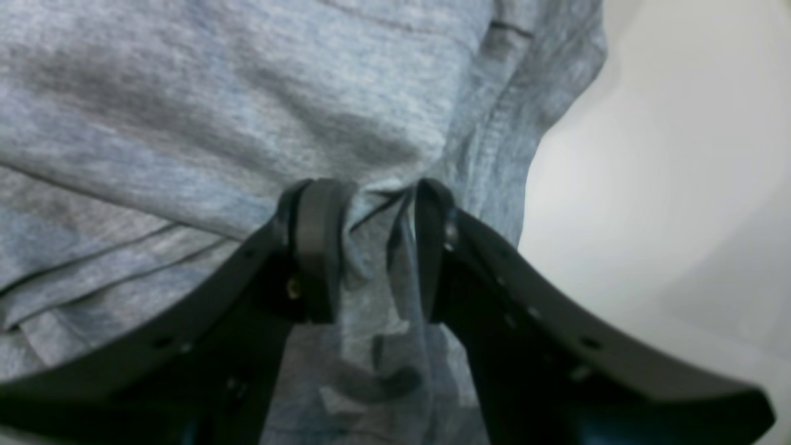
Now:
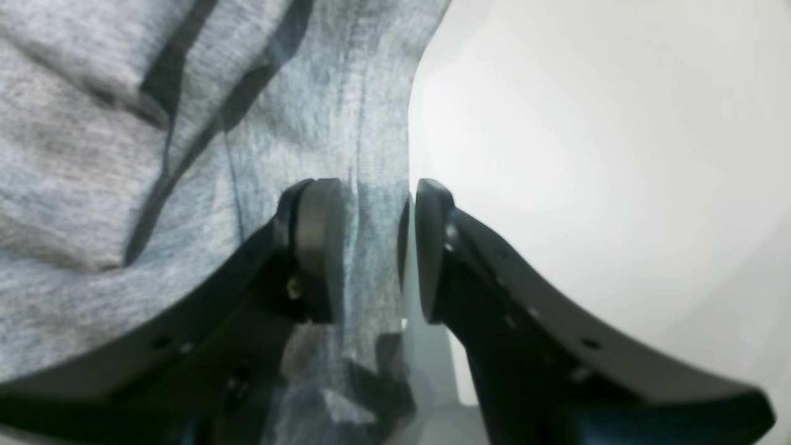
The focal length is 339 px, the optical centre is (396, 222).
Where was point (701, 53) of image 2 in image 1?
[676, 46]
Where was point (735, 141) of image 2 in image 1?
[710, 126]
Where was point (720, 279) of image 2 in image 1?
[700, 254]
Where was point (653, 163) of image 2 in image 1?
[635, 146]
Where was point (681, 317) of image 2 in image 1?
[665, 289]
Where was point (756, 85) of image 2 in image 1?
[728, 75]
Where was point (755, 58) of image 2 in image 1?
[726, 51]
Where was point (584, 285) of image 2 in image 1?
[575, 259]
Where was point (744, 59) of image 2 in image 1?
[716, 52]
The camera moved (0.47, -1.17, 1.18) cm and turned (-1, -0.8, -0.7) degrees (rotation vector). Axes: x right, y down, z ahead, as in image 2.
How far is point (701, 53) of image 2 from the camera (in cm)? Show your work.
In image 1: (676, 46)
Lens distortion: small
With the camera's turn undone = (676, 46) rotated by (1, 0.8, 0.7) degrees = (689, 40)
Shift in y = 40 - 53 = -13 px
Pixels from centre = 40 - 222 = -182 px
Depth = (focal length × move down - pixels from centre × move ahead) / shift = (339 × (-1.17) - (-182) × 1.18) / (-13) = (-396.63 - (-214.76)) / (-13) = -181.87 / (-13) = 14.0 cm
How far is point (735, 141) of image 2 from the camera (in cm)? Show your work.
In image 1: (710, 126)
Lens distortion: small
With the camera's turn undone = (710, 126) rotated by (1, 0.8, 0.7) degrees = (722, 122)
Shift in y = 122 - 141 = -19 px
Pixels from centre = 122 - 222 = -100 px
Depth = (focal length × move down - pixels from centre × move ahead) / shift = (339 × (-1.17) - (-100) × 1.18) / (-19) = (-396.63 - (-118)) / (-19) = -278.63 / (-19) = 14.7 cm
